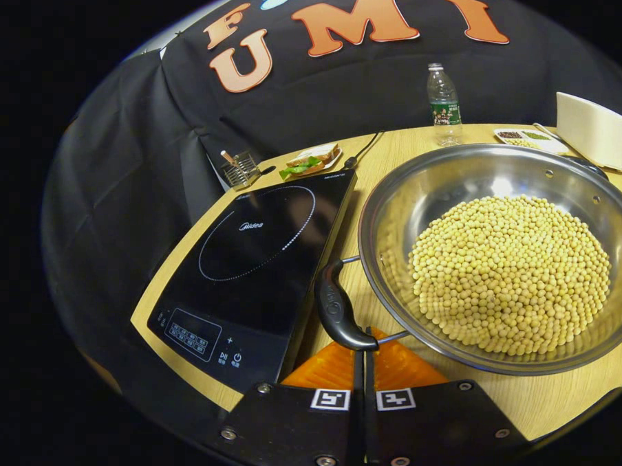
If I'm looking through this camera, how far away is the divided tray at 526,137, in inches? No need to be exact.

10 inches

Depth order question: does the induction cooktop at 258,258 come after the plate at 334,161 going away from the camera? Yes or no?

no

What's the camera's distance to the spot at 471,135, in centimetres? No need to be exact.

39 centimetres

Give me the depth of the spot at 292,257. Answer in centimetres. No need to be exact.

22 centimetres

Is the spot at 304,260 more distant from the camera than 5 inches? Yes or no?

yes

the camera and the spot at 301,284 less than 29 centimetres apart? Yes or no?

yes

